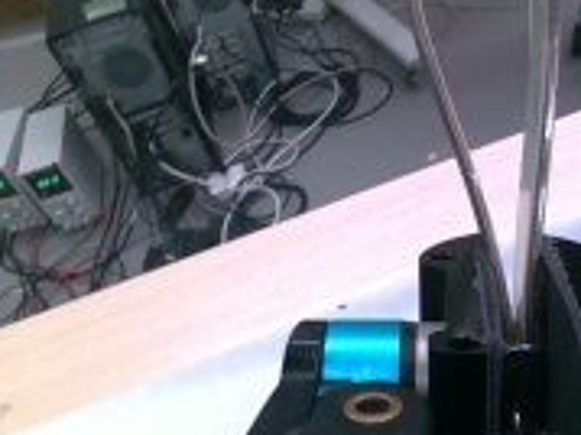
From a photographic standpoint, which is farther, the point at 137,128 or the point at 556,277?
the point at 137,128

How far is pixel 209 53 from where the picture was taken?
1.602m

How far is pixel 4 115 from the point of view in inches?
66.80

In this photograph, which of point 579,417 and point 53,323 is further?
point 53,323

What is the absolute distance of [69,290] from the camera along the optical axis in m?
1.473

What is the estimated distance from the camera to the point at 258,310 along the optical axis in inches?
12.99

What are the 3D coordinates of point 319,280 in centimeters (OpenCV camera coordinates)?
(1.5, 3.0, 33.1)

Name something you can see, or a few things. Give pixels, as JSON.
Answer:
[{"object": "clear looped strap", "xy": [469, 183]}]

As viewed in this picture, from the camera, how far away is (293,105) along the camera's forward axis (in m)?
1.638

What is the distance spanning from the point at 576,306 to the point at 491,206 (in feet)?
0.844

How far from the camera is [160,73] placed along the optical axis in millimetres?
1388

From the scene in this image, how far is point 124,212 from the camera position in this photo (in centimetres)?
159.1

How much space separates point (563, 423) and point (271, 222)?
51.61 inches

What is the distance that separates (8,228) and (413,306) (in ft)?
4.846

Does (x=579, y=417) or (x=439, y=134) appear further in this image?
(x=439, y=134)

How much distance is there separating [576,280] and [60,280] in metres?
1.502

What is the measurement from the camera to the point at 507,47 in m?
1.571

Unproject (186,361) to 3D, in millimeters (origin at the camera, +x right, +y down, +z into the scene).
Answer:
(-44, 64, 321)
